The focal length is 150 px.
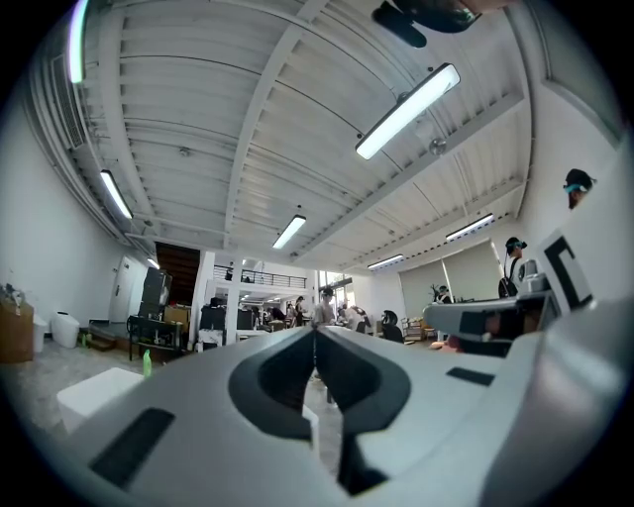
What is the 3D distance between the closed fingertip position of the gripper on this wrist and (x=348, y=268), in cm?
513.2

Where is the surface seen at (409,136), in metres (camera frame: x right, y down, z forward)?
(1.090, -1.358, 1.295)

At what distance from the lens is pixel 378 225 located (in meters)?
3.08

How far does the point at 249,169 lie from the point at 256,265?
17.018 feet

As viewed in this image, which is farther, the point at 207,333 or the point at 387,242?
the point at 387,242

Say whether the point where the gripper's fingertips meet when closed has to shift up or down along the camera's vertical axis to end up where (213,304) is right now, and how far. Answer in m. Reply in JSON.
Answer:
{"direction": "down", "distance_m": 1.199}

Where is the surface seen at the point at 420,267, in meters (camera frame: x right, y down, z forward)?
(3.833, 0.528, 4.792)

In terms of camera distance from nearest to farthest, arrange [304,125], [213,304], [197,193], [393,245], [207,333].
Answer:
1. [304,125]
2. [197,193]
3. [207,333]
4. [213,304]
5. [393,245]

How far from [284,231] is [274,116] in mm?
1718

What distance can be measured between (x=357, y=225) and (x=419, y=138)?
195.2cm

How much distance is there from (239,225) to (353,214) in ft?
7.36

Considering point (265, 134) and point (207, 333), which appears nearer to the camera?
point (265, 134)

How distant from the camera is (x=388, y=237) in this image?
356.8cm

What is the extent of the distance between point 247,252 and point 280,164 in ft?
8.83

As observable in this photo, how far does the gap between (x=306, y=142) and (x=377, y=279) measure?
5.54 m

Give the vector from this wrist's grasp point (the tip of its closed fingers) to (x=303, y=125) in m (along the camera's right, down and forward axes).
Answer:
(-0.127, -1.374, 1.151)

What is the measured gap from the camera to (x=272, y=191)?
2113 millimetres

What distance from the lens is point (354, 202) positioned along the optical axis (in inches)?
94.76

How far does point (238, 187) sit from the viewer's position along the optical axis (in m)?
1.96

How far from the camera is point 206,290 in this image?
4.00 m

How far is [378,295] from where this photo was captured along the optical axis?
5.56m

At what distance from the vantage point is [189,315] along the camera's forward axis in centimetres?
266.1

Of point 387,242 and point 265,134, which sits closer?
point 265,134

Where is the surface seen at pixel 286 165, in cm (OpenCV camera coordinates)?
(-35.9, -110.9, 172.0)

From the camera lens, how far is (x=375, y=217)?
2.80 m

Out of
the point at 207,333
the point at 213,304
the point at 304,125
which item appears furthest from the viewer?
the point at 213,304

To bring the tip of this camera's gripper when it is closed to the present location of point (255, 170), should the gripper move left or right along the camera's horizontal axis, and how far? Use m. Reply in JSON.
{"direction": "left", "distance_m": 0.794}
